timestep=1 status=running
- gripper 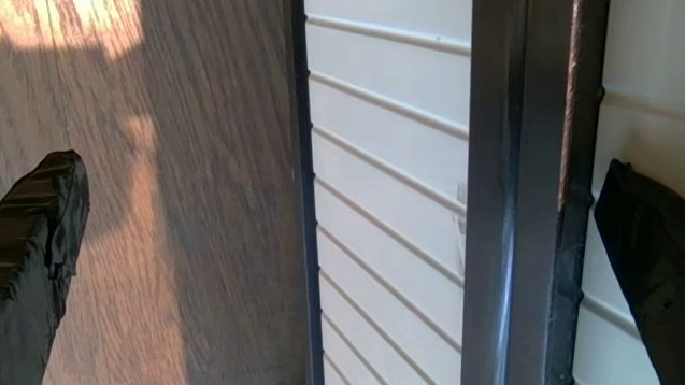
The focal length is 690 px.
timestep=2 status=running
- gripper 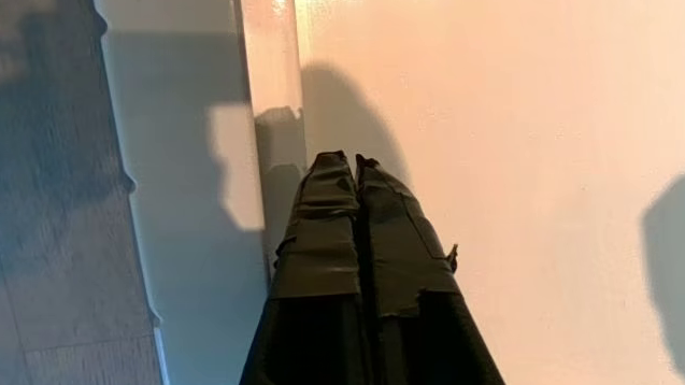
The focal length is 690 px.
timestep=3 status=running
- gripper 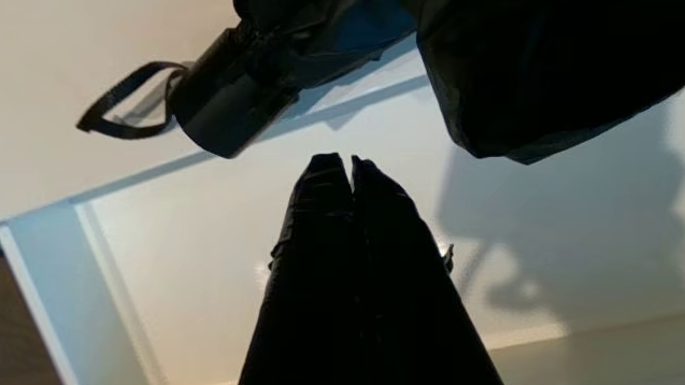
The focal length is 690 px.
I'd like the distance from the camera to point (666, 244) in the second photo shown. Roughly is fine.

0.28 meters.

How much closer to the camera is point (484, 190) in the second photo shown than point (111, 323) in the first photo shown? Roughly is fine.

0.15 meters.

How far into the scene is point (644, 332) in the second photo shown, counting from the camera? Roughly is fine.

0.29 meters.

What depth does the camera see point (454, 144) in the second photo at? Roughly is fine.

0.24 meters.

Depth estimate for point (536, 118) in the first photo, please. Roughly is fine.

0.14 meters.

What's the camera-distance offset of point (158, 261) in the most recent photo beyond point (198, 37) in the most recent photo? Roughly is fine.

0.19 meters.

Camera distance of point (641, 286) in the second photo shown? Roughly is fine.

0.28 meters.

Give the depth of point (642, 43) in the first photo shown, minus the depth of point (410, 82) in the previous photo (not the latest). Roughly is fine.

-0.11 meters.

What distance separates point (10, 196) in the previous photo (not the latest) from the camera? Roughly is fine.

0.50 meters.

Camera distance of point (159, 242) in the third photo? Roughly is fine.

0.48 meters.

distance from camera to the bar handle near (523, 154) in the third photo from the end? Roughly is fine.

0.14 meters.

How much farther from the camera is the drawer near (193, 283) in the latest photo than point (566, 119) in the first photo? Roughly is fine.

0.35 meters.

